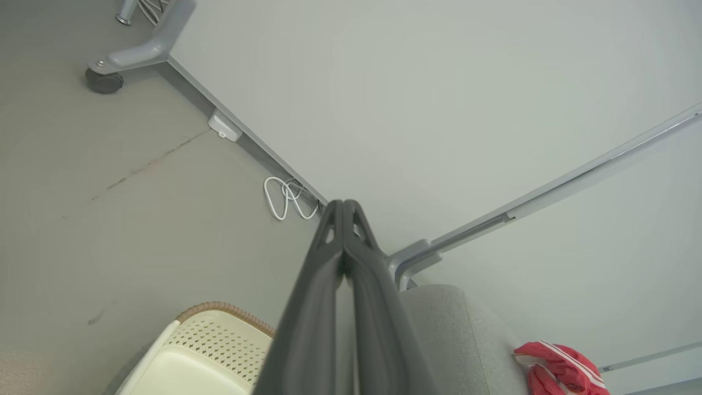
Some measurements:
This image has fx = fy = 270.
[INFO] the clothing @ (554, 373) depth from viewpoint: 0.487 metres
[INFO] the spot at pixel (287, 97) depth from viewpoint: 0.709 metres
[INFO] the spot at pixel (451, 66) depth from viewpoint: 0.620 metres
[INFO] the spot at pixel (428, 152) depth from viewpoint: 0.743 metres
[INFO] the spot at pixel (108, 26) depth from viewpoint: 0.678 metres
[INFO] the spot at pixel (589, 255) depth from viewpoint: 0.854 metres
